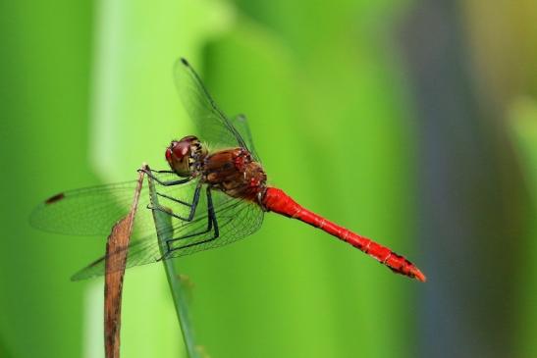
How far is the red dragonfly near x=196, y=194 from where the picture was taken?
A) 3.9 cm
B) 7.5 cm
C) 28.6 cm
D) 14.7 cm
D
